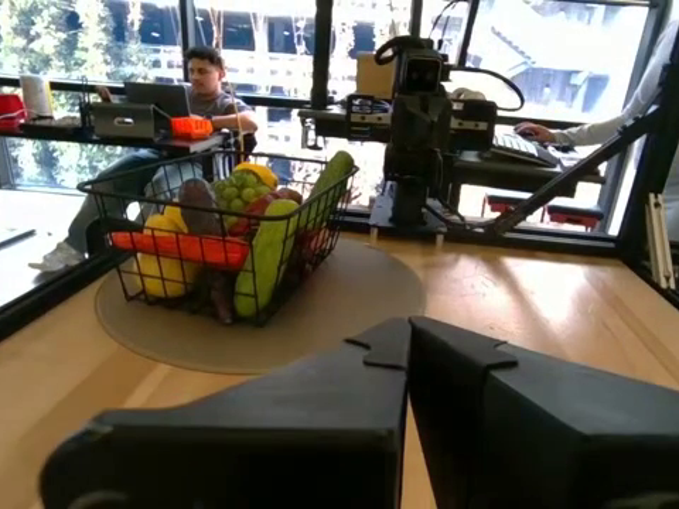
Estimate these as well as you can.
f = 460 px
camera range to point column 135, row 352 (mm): 420
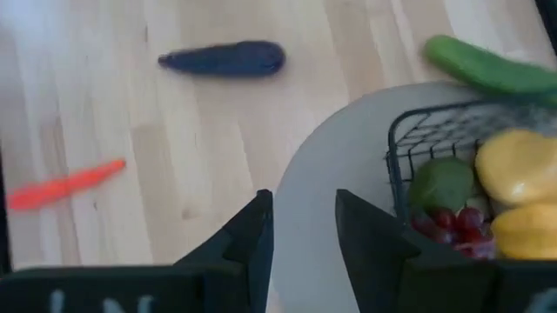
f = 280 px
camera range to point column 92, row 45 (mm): 382
